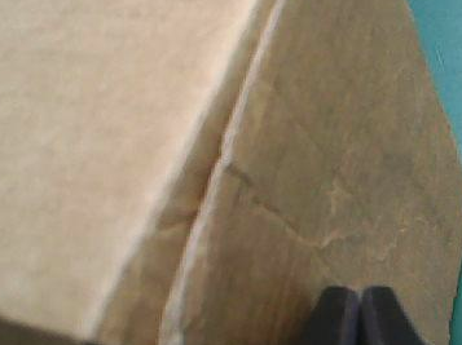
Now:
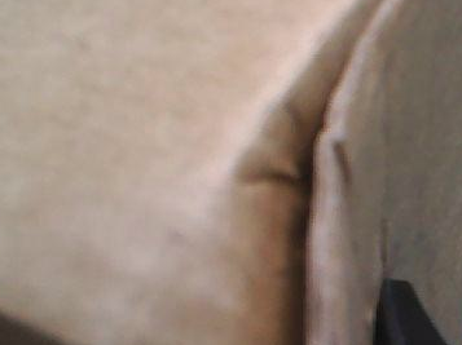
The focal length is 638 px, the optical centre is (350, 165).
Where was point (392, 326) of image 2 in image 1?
on the gripper
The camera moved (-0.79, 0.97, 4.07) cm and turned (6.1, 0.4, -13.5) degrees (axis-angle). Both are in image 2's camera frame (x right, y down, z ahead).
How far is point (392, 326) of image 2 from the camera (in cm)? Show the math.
Same point in image 1: it moves with the camera, so can't triangulate
Estimated depth ≈ 9.9 cm
